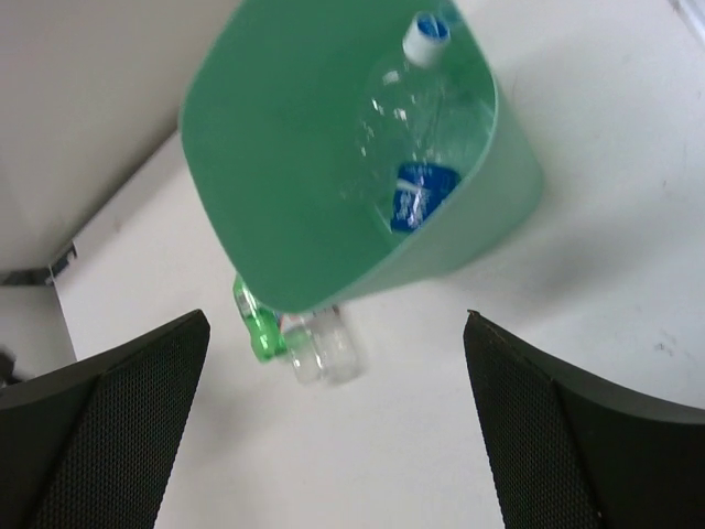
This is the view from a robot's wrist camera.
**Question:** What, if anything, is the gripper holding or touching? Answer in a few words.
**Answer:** Nothing; its fingers are open.

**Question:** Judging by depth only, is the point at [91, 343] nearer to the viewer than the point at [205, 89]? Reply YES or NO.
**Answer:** NO

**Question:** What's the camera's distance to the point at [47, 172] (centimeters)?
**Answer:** 69.0

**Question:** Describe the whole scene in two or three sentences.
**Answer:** A green, open-topped container sits on a white surface with a clear plastic bottle inside it. A small green bottle and another clear plastic item lie on the surface, partly hidden by the container. Two dark gripper fingers reach in from the bottom of the view.

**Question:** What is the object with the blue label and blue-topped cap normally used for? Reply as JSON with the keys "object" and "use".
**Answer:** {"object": "plastic bottle", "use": "holding drinks such as water"}

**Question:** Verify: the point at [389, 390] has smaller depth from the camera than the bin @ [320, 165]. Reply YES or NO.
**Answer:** NO

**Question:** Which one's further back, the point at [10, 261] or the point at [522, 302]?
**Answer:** point at [10, 261]

